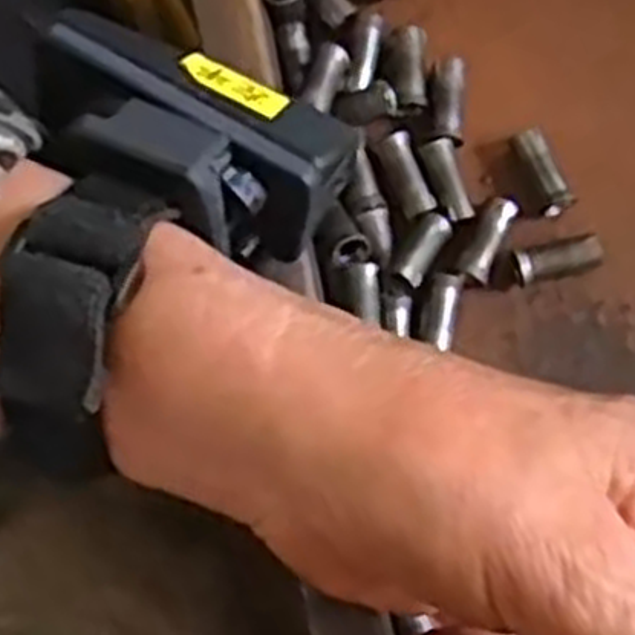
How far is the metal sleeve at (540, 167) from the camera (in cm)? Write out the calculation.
Endpoints: (524, 130), (558, 215)
Physical span: about 2.6 cm
Span in the image = sqrt((558 - 524)^2 + (215 - 130)^2) = 92 px
Focal length: about 1190 px
Depth = focal length * physical span / span in the image = 1190 * 2.6 / 92 = 33.6 cm
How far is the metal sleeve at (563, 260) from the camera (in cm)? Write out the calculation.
Endpoints: (512, 270), (603, 248)
Physical span: about 2.7 cm
Span in the image = sqrt((603 - 512)^2 + (270 - 248)^2) = 94 px
Depth = focal length * physical span / span in the image = 1190 * 2.7 / 94 = 34.2 cm
